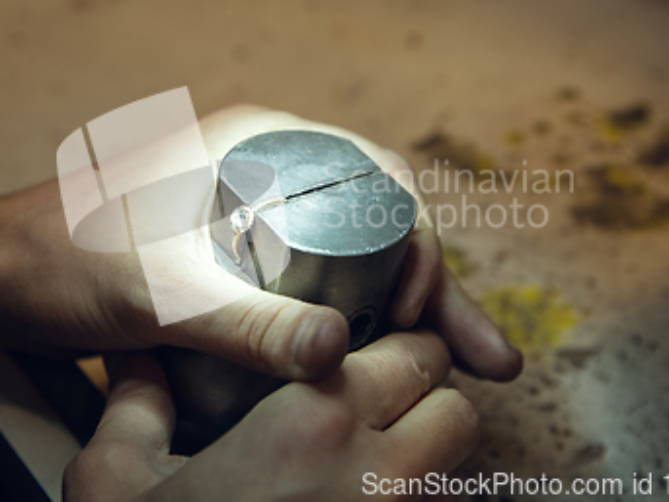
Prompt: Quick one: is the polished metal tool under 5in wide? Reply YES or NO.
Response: YES

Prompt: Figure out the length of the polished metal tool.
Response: 4in

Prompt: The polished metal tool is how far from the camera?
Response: 12in

